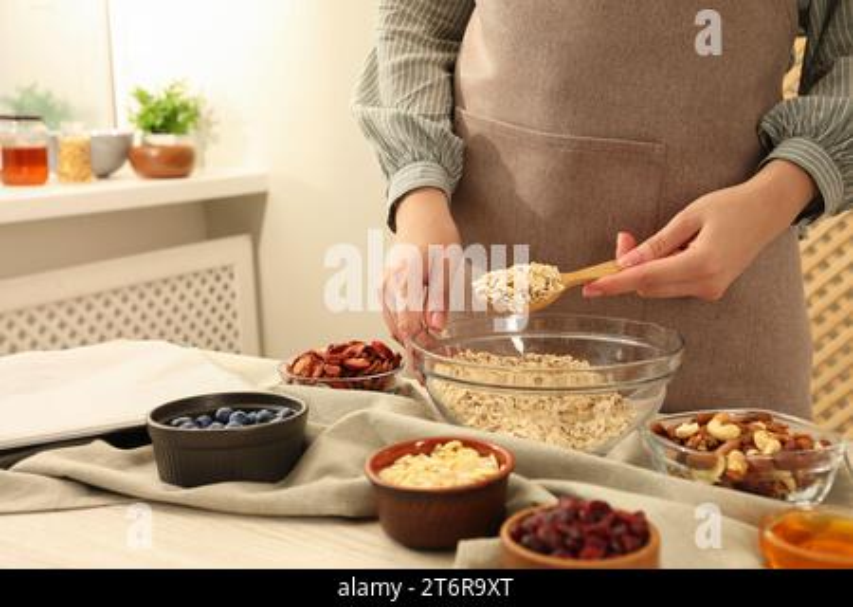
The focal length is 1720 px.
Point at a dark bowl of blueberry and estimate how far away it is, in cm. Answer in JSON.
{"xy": [228, 439], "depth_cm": 137.3}
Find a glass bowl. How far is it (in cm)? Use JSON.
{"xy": [556, 387], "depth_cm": 138.7}
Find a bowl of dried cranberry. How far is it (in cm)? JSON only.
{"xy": [579, 537], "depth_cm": 114.4}
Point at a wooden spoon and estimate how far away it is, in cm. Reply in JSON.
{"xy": [577, 281], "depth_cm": 151.5}
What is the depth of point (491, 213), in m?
1.756
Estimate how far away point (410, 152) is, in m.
1.720
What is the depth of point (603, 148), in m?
1.666
